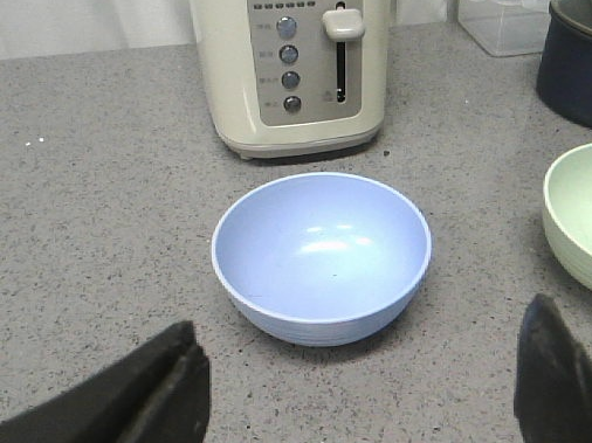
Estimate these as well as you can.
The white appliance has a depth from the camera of 42.7 cm.
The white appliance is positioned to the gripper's left.
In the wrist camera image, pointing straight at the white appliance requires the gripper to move up.
